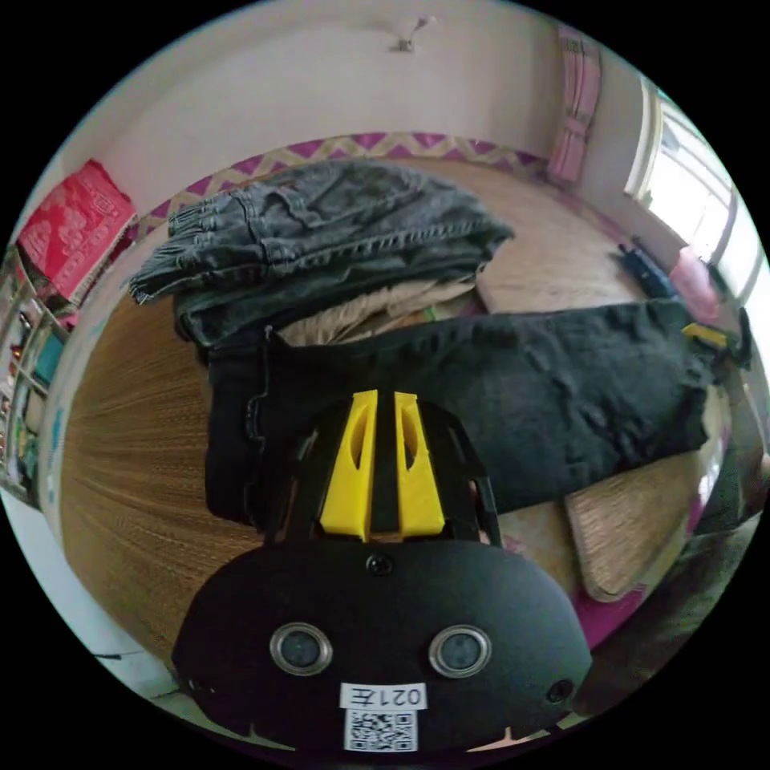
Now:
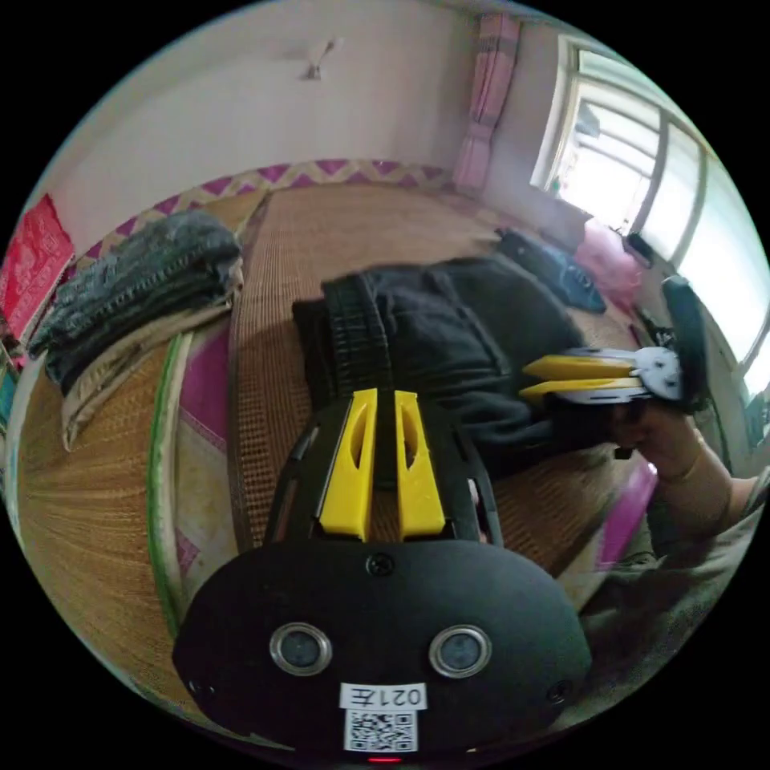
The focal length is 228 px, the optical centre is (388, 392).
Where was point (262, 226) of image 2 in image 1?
hidden
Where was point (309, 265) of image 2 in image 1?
[511, 257]
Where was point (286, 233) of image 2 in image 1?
hidden
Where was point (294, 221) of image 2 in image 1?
hidden
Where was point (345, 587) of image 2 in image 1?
on the gripper
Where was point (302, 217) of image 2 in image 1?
hidden
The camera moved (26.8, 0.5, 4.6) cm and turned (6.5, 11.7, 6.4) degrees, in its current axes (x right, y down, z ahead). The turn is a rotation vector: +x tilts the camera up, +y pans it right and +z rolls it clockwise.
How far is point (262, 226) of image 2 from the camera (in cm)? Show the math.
In image 1: hidden, so can't triangulate
Depth by eye ≈ 50.2 cm
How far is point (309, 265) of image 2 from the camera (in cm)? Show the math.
In image 1: (511, 257)
Lens distortion: too large to triangulate
Depth by eye ≈ 36.1 cm
